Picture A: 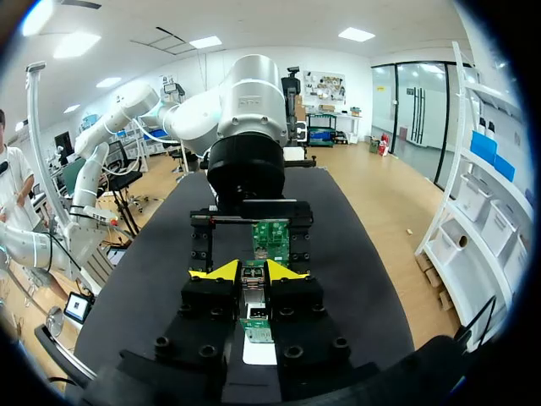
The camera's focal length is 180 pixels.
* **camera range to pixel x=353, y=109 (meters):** 3.6
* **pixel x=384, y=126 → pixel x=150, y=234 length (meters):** 4.9
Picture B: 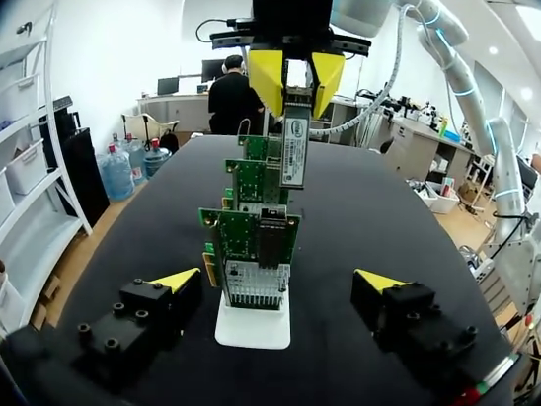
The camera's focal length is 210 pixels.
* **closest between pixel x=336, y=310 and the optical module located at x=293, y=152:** optical module located at x=293, y=152
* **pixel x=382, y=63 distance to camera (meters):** 2.2
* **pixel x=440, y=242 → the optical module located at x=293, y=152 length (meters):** 0.4
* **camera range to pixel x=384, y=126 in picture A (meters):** 3.4
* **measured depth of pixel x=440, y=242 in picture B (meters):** 0.3
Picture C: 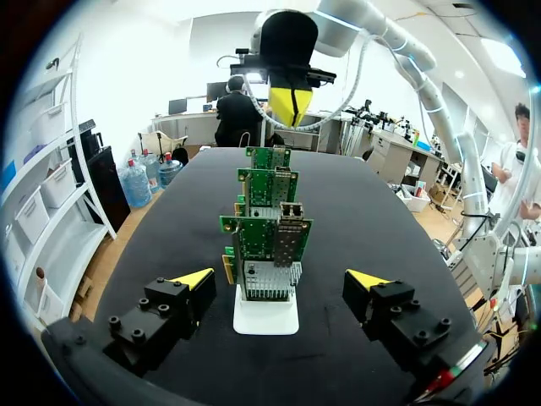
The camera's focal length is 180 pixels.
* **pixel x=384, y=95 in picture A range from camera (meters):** 3.0
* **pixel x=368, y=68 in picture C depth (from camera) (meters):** 2.0
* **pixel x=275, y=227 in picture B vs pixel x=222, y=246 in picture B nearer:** pixel x=275, y=227 in picture B
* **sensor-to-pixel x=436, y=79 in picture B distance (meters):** 2.0
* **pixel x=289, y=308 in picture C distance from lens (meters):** 0.2
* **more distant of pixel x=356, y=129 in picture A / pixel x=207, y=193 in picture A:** pixel x=356, y=129 in picture A
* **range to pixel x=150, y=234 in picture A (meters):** 0.5
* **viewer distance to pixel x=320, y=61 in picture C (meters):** 2.1
